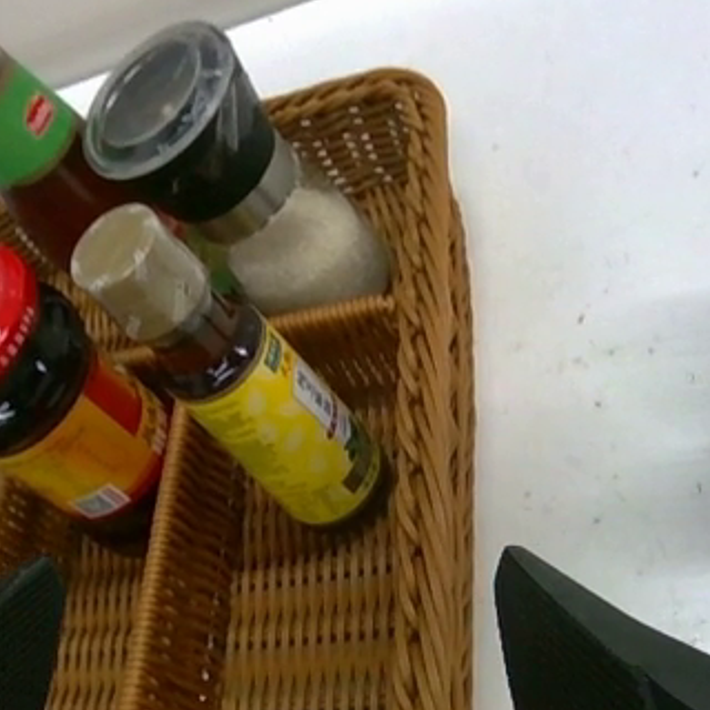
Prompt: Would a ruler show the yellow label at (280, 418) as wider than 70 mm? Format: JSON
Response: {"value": false}

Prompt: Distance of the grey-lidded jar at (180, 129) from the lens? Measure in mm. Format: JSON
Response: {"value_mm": 280}

